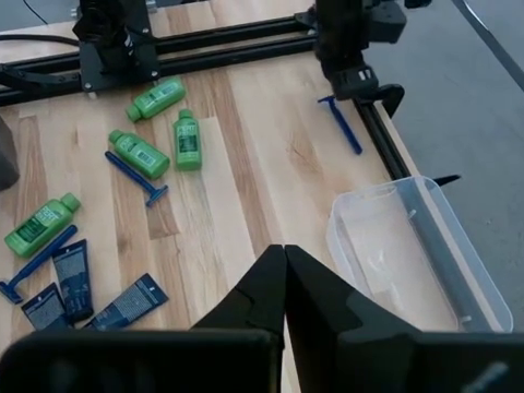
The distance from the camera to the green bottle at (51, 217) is 46.4 cm.
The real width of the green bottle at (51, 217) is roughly 3.9 cm.
